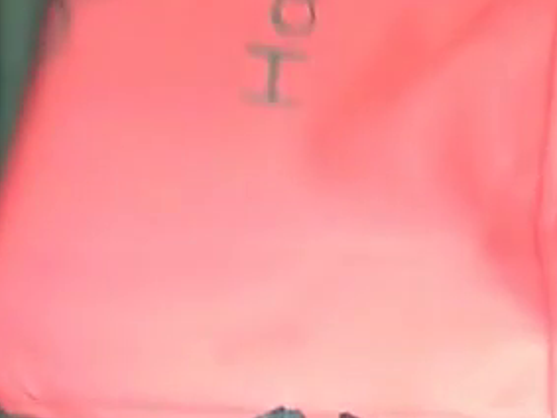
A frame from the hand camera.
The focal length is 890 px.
**Question:** Please estimate how far the point at (327, 304) lies from the folded red shirt at (298, 168).
**Answer:** 3.8cm.

**Question:** Need depth of the point at (30, 407) from the camera.
**Answer:** 21.4cm.

**Question:** Estimate the true distance between the point at (164, 371) and the point at (54, 409).
**Answer:** 2.7cm.

**Question:** Depth of the folded red shirt at (298, 168) from the viewer?
**Answer:** 24.0cm.

**Question:** Depth to the point at (40, 95), please.
**Answer:** 25.0cm.

